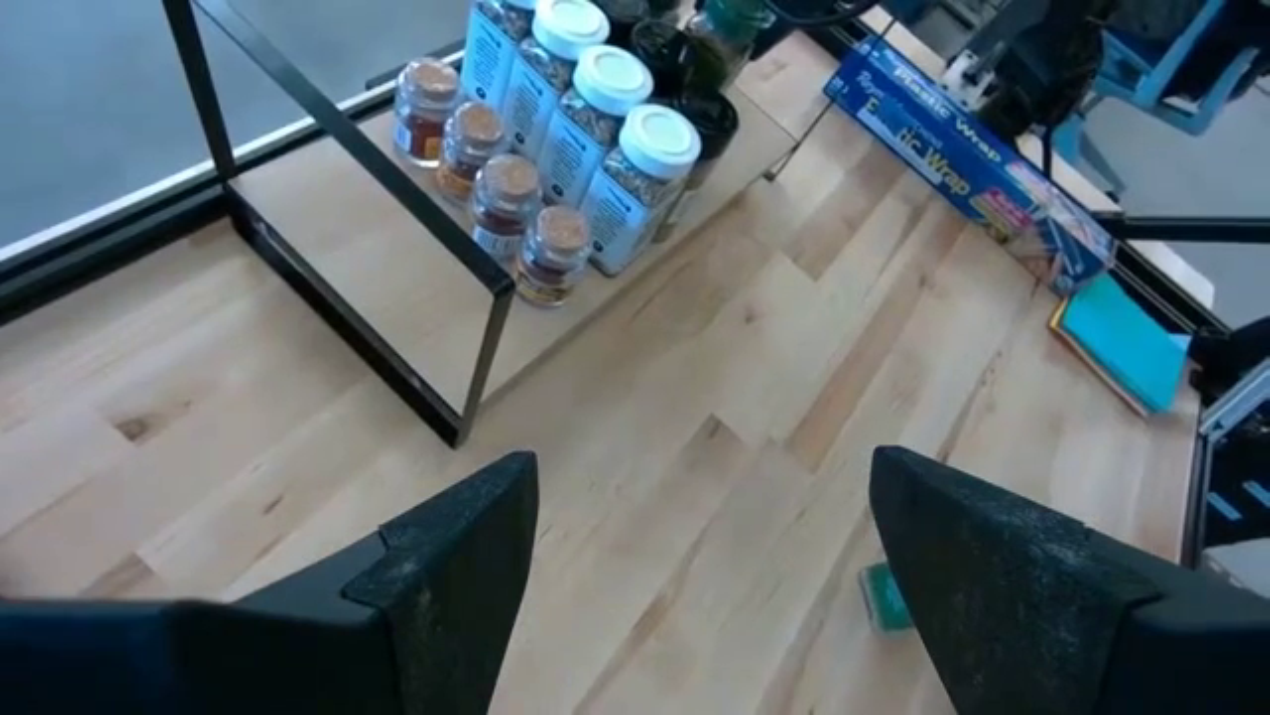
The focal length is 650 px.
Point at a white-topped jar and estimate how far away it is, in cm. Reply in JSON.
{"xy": [610, 90], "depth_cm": 36.0}
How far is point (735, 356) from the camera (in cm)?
50.2
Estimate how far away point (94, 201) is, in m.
1.234
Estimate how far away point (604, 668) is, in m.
0.366
